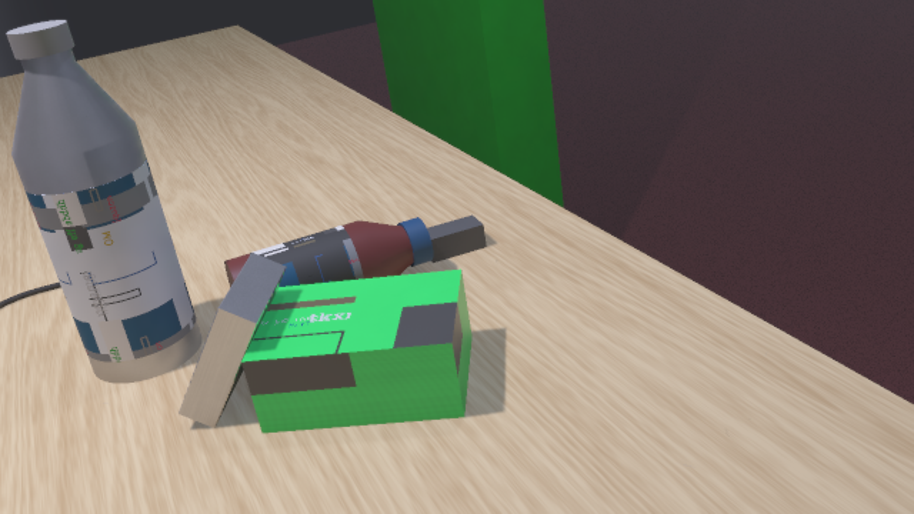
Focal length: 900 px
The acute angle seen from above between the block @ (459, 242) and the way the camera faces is 73°.
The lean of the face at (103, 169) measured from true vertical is 0°.
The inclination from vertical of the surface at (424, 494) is 90°.
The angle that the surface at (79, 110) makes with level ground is 63°.
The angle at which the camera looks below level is 26°.
